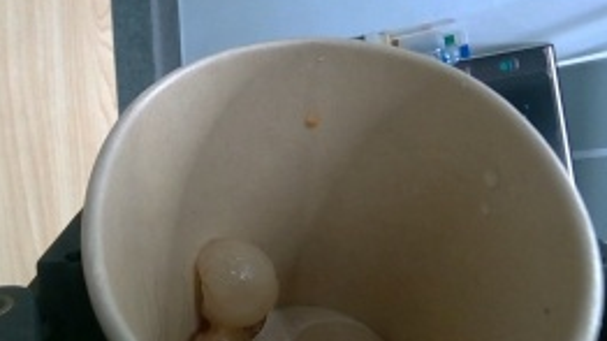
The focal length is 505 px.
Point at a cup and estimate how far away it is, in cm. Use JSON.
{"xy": [422, 184], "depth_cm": 10.3}
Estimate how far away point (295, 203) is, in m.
0.126
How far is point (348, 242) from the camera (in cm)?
13.1
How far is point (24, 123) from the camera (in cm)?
37.8
